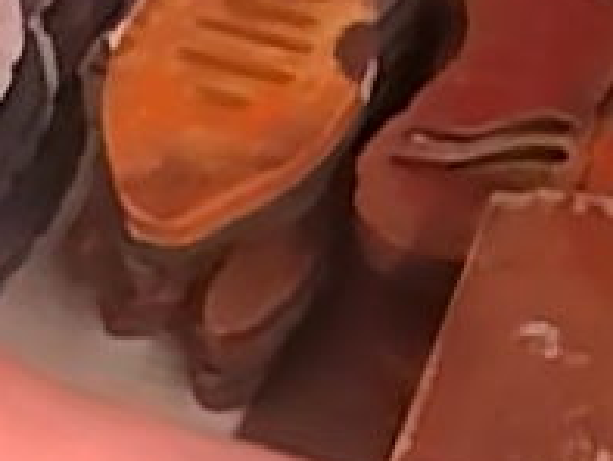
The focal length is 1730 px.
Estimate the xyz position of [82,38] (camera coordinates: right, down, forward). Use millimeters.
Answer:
(-116, -99, 900)

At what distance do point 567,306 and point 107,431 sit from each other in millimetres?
189

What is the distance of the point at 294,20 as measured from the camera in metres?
0.71

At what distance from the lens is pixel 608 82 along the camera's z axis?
670mm

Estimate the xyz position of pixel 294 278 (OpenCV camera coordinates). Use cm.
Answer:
(-0.5, 2.0, 72.7)

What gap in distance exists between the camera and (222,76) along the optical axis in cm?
68.2

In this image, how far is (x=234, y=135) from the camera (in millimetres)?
661

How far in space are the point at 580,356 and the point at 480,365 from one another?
29 mm

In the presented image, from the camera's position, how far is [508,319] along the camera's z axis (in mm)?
513

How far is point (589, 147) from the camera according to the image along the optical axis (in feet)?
2.17

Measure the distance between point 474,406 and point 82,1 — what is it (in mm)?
472

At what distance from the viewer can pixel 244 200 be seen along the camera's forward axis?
63.3cm

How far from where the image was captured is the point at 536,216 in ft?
1.76

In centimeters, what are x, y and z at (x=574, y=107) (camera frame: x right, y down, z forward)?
(10.3, -4.7, 65.9)

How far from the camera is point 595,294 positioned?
51.4 cm
